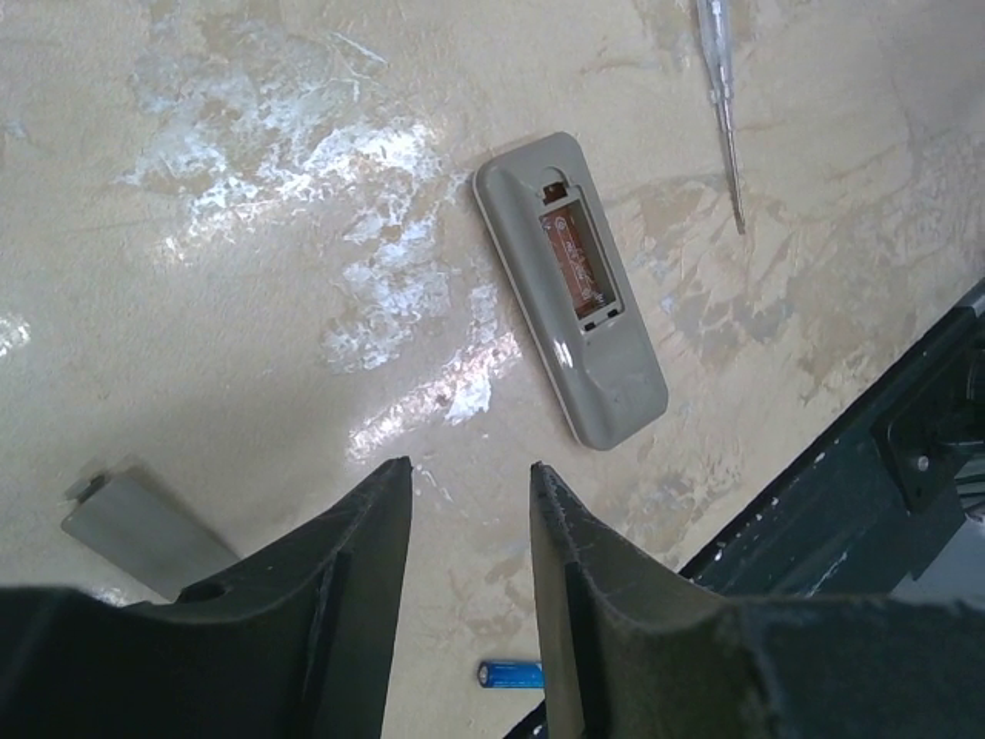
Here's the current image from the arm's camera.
If the blue battery @ (497, 673) were pushed straight toward the screwdriver @ (719, 57), which way would it move from the camera's view, right or left? -> Right
Printing this photo line by line beginning at the top, would the screwdriver @ (719, 57) start printing later than the blue battery @ (497, 673)? -> No
With y pointing up, when moving the mouse from the screwdriver @ (719, 57) to the blue battery @ (497, 673), is the vertical offset positive or negative? -> Negative
Scanning the image like a line of English text, which would you come to first, the blue battery @ (497, 673) or the screwdriver @ (719, 57)? -> The blue battery
